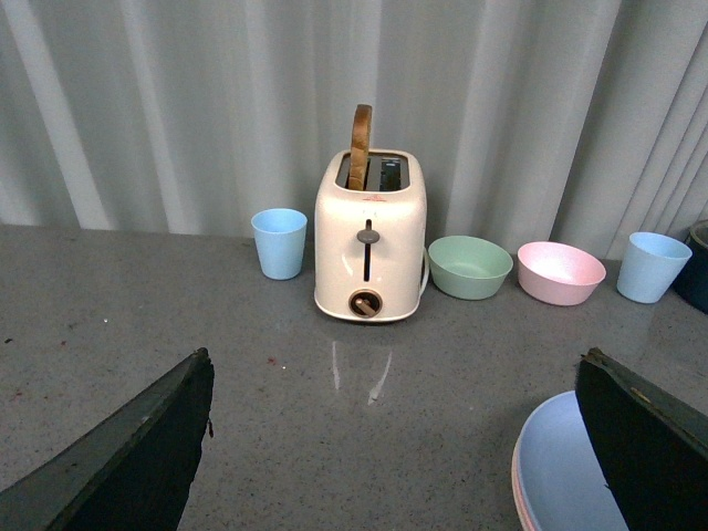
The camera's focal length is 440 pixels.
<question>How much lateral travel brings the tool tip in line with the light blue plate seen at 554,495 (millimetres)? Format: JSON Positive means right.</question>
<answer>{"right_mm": 157}</answer>
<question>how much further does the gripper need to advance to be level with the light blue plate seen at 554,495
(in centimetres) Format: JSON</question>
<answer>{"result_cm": 14.3}</answer>
